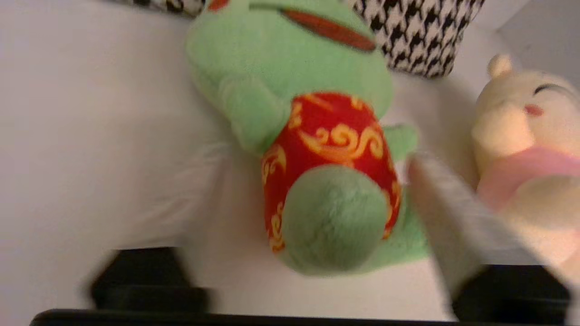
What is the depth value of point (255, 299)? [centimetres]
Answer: It's about 15 centimetres away.
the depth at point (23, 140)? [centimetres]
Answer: About 15 centimetres from the camera.
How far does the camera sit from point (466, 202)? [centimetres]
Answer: Point (466, 202) sits about 10 centimetres away.
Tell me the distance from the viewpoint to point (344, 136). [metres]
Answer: It's about 0.13 metres away.
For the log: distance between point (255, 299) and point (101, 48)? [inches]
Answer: It comes to 7 inches.
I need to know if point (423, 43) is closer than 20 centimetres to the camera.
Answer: No
